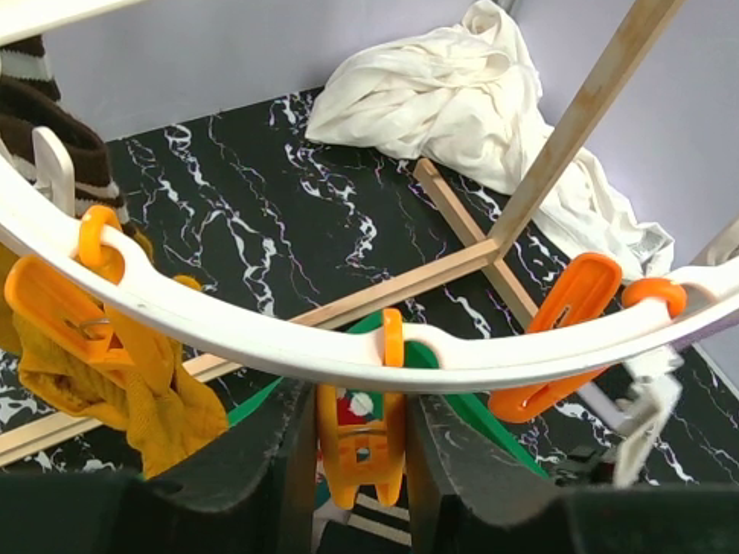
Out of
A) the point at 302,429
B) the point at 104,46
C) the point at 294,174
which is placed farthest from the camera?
the point at 294,174

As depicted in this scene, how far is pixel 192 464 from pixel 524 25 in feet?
2.606

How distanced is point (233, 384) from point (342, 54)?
41.1 centimetres

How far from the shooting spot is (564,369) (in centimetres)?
11.7

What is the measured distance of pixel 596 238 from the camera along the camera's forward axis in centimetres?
67.4

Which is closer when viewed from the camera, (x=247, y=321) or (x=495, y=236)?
(x=247, y=321)

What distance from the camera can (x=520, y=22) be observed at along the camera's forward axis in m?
0.766

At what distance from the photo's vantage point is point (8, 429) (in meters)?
0.452

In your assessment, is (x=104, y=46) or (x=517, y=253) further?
(x=517, y=253)

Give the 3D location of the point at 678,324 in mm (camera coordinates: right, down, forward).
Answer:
(66, 10, 125)

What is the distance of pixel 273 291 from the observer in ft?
1.852

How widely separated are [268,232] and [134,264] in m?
0.496

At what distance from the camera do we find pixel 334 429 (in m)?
0.126

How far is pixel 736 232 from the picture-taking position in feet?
0.516

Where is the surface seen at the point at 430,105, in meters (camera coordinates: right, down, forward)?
(0.067, -0.187, 0.660)

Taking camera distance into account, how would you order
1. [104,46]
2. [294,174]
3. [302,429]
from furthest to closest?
[294,174]
[104,46]
[302,429]

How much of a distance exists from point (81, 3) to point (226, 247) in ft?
1.467

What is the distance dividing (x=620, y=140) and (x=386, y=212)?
29.6 centimetres

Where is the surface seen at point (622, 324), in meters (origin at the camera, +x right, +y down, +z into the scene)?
(0.054, 0.010, 0.125)

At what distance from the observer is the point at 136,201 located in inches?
23.13

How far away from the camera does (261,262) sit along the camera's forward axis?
579mm

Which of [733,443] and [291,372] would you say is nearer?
[291,372]

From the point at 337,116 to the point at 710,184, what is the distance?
40.3 cm
